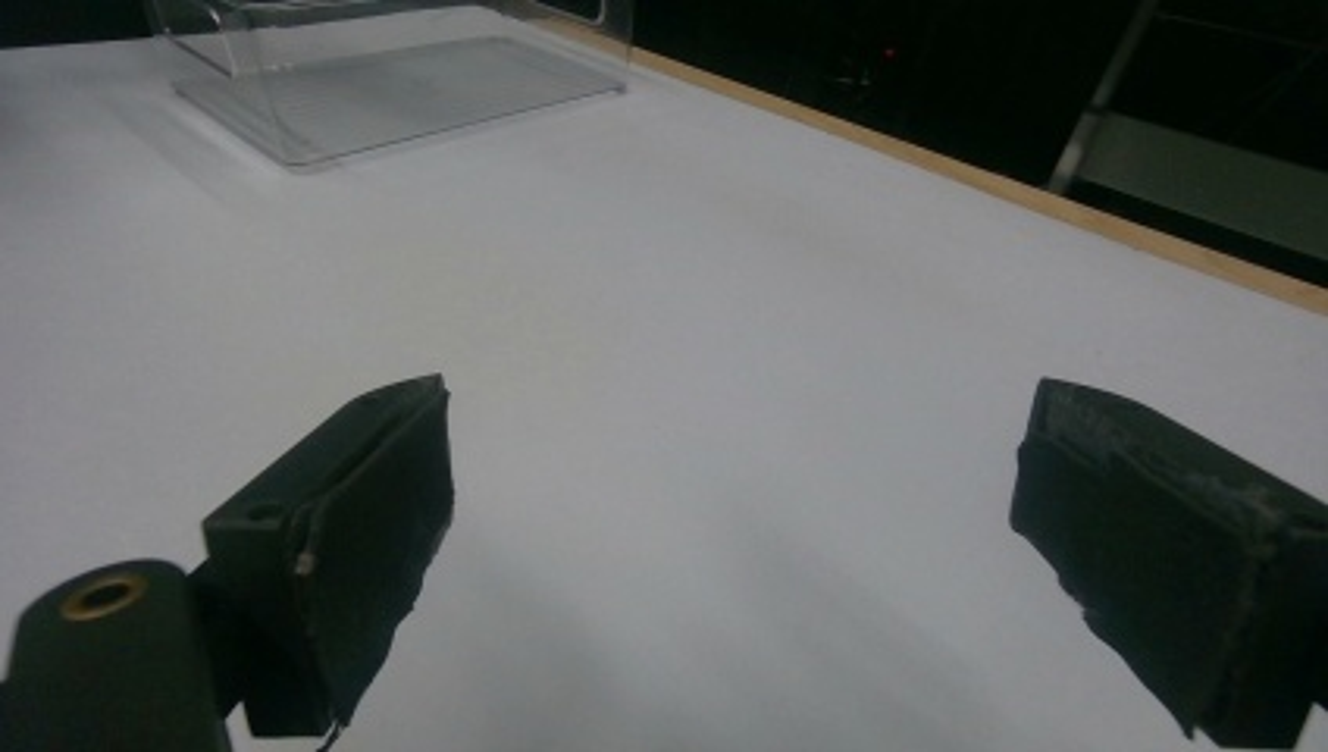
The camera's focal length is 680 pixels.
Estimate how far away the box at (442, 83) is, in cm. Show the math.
Actual size: about 27.4 cm
Opposite edges: (176, 83), (624, 83)
Size in pixels = 624 - 176 = 448 px
Depth = focal length * actual size / size in pixels = 680 * 27.4 / 448 = 41.6 cm
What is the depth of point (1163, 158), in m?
1.182
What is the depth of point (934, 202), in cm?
39.4
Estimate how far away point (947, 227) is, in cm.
37.1
